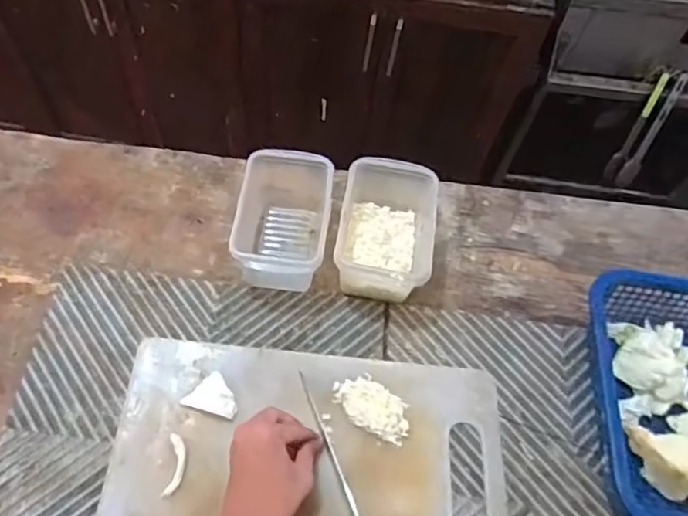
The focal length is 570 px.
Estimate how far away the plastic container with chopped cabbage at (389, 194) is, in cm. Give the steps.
Endpoints: (387, 159), (387, 301)
Actual span ≈ 17.0 cm
Apparent span = 301 − 159 = 142 px
Depth = focal length × actual span ÷ apparent span = 570 × 17.0 ÷ 142 = 68.2 cm
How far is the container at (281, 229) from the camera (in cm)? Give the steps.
Endpoints: (293, 150), (268, 288)
Actual span ≈ 17.1 cm
Apparent span = √((293 − 268)² + (288 − 150)²) = 140 px
Depth = focal length × actual span ÷ apparent span = 570 × 17.1 ÷ 140 = 69.6 cm
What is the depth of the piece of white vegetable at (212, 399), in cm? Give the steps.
Endpoints: (181, 398), (235, 415)
Actual span ≈ 6.1 cm
Apparent span = √((235 − 181)² + (415 − 398)²) = 57 px
Depth = focal length × actual span ÷ apparent span = 570 × 6.1 ÷ 57 = 61.0 cm
